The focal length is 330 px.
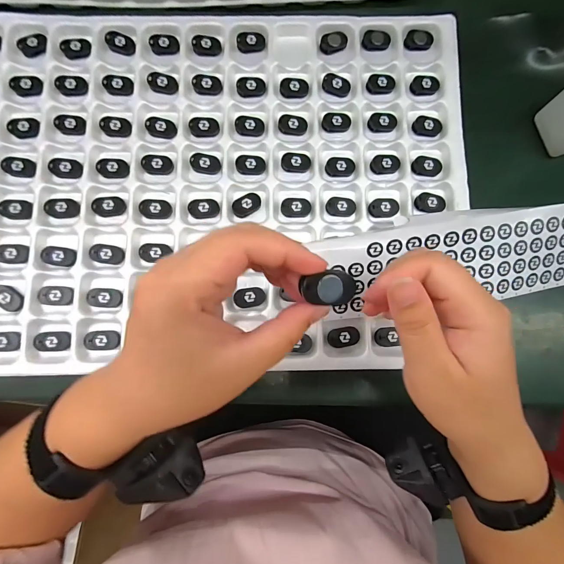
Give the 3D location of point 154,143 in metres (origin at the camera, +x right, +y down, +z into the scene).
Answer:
(-0.123, -0.136, 0.336)

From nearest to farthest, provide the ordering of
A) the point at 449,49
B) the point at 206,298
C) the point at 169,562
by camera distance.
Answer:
the point at 206,298 → the point at 169,562 → the point at 449,49

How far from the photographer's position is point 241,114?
0.335 meters

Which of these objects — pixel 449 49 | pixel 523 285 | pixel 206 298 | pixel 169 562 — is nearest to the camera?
pixel 206 298

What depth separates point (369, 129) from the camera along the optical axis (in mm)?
323

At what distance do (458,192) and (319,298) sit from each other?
227 mm

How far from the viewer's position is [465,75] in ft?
1.141

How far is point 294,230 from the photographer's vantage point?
1.029ft

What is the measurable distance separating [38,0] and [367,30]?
344mm

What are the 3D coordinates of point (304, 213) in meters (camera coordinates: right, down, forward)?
(0.024, -0.068, 0.319)

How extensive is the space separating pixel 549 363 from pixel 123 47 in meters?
0.522

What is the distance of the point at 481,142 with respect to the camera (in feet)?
1.133

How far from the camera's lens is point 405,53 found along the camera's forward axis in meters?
0.328

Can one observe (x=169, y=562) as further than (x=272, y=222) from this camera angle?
No

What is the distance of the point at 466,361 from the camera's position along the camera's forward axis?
0.151 metres

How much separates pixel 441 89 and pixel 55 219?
40.3cm

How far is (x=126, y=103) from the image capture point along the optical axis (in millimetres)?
342

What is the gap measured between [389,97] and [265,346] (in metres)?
0.301

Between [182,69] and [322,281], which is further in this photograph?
[182,69]

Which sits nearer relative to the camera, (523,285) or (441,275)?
(441,275)

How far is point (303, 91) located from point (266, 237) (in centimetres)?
25.4

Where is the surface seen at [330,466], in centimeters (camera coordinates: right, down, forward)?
(5.5, 19.8, 34.2)

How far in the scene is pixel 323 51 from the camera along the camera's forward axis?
1.101 feet
